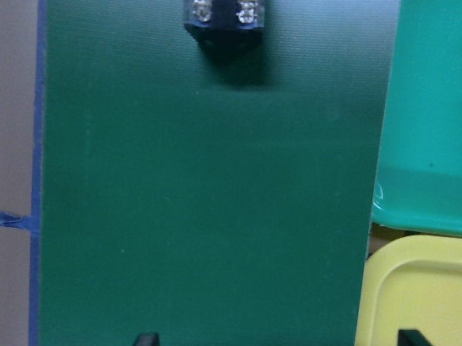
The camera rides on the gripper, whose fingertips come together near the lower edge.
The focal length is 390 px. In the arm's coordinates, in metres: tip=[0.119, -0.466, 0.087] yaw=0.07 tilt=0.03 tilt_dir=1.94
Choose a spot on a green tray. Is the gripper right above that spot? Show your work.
Green tray: pixel (445, 179)
Where the gripper would land: (273, 320)
Gap right in the image: about 0.110 m
Gap up in the image: about 0.062 m
Image right, in the arm's axes = (cos(yaw), sin(yaw)) = (cos(0.07), sin(0.07)) = (0.998, 0.070)
Image up, in the arm's axes = (-sin(yaw), cos(yaw)) = (-0.070, 0.998)
Move = gap right * image right + gap up * image up = 0.110 * (0.998, 0.070) + 0.062 * (-0.070, 0.998) = (0.105, 0.070) m
Target = tip + move = (0.119, -0.466) + (0.105, 0.070) = (0.224, -0.396) m
Length of the move = sqrt(0.105^2 + 0.070^2) = 0.126 m
Lined up (within 0.02 m)? 0.126 >= 0.02, so no
